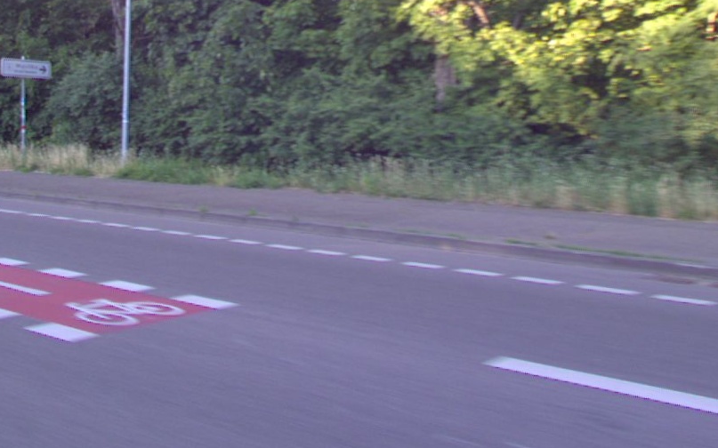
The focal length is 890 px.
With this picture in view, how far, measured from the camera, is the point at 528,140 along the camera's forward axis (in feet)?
54.8

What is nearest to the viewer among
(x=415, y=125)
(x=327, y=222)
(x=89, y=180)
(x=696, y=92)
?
(x=327, y=222)

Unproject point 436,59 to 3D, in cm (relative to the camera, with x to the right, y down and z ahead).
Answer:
(164, -341, 1892)

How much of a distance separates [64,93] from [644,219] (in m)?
17.0

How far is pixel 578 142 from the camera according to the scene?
17.9 metres

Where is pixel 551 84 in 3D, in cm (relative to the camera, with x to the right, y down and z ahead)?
(347, -250, 1641)

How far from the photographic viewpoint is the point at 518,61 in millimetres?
16838

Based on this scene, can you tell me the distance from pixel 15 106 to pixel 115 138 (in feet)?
19.2

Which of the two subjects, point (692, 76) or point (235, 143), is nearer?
point (692, 76)

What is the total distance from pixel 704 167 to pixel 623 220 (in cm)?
288

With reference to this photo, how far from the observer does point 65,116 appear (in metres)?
25.2

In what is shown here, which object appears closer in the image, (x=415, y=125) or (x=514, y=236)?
(x=514, y=236)

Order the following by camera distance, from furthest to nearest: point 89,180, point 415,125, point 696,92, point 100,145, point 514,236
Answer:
1. point 100,145
2. point 89,180
3. point 415,125
4. point 696,92
5. point 514,236

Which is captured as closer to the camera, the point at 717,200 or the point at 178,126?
the point at 717,200

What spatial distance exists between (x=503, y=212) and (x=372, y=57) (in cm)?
561

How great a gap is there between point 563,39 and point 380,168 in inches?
182

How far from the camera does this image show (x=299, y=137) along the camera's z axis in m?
19.5

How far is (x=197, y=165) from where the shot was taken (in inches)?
846

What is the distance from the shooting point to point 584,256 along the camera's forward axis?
11.2 meters

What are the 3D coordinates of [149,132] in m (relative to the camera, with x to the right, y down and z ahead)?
(-5.49, -2.30, 22.74)

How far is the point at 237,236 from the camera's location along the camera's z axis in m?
12.8

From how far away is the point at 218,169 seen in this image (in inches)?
789

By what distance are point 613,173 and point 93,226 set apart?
9.14 metres
